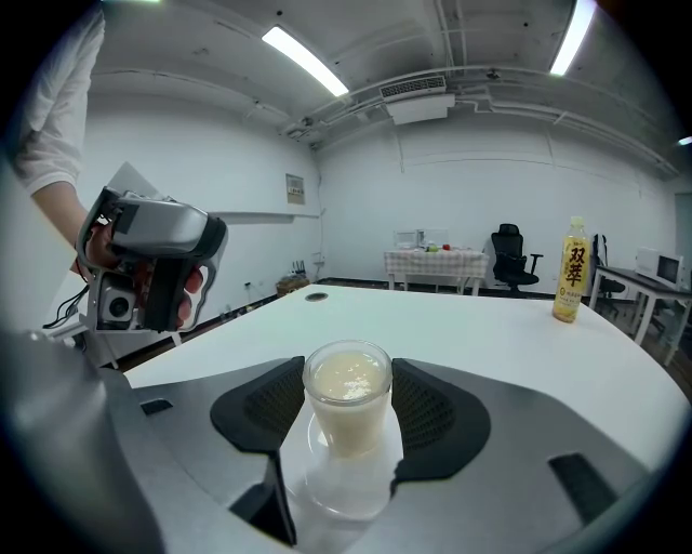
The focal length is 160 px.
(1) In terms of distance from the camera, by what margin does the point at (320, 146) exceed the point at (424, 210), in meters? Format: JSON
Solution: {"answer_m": 0.45}
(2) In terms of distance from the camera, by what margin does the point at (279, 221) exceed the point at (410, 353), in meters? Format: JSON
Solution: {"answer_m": 2.39}
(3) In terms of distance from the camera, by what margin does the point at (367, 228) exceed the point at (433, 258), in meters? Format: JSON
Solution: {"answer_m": 1.46}
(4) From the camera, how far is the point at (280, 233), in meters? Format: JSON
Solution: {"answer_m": 2.68}
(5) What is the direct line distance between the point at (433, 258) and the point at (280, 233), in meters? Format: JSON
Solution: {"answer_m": 2.40}
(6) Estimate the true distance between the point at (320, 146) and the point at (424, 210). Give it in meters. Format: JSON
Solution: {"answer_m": 2.51}
